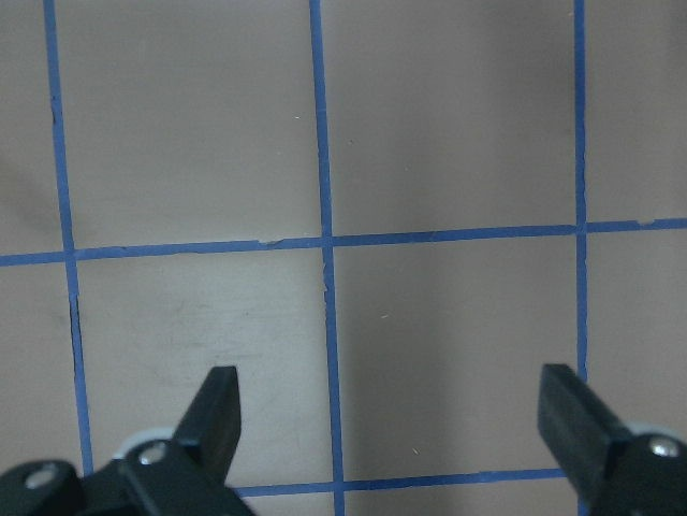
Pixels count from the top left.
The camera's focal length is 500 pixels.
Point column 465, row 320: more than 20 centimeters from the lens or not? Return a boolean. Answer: True
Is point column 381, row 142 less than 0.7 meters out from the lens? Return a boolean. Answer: True
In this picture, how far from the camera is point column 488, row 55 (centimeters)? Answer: About 46.0 centimeters
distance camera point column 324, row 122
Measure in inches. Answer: About 18.2 inches
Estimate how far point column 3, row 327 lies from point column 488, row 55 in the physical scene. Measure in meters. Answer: About 0.518 meters
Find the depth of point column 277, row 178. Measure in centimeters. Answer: About 46.5 centimeters
